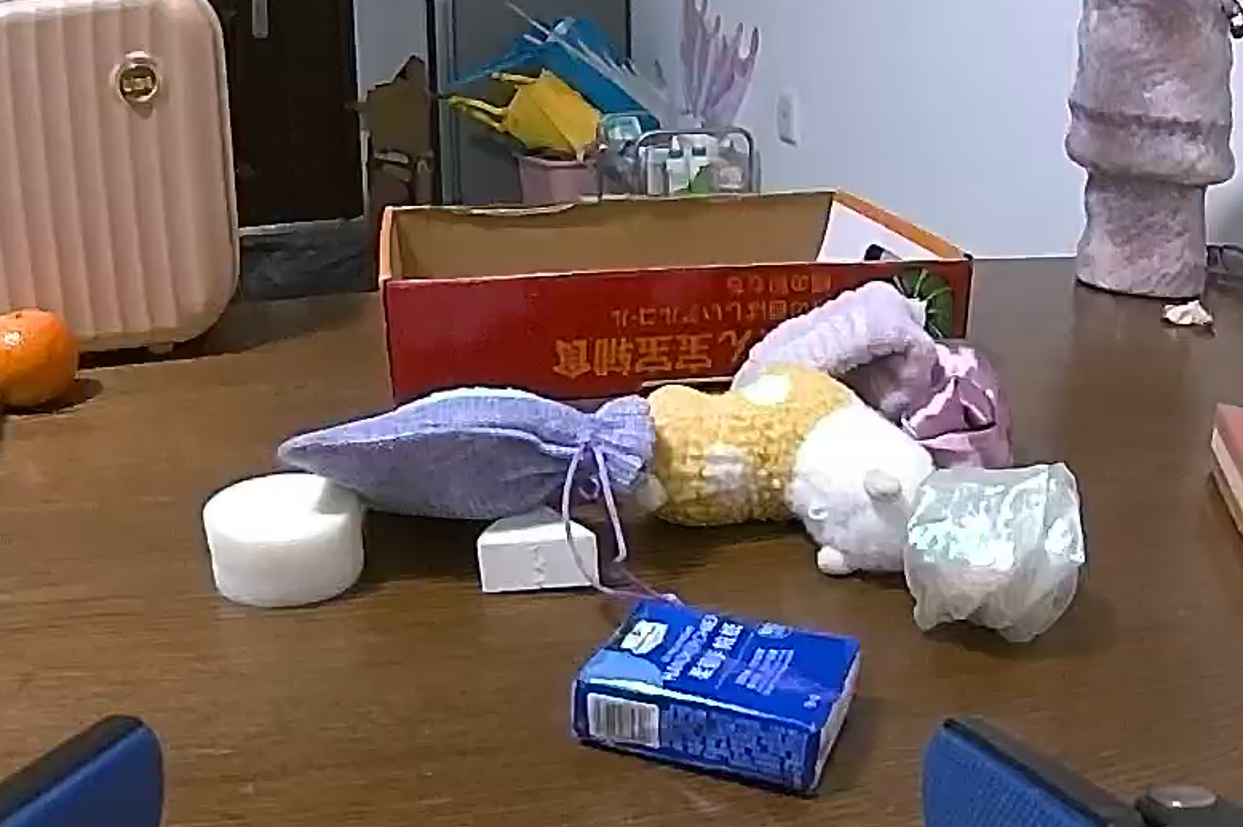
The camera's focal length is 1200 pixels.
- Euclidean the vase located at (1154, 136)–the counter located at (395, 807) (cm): 74.0
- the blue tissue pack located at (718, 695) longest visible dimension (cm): 7.7
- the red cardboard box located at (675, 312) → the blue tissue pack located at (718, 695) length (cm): 32.8
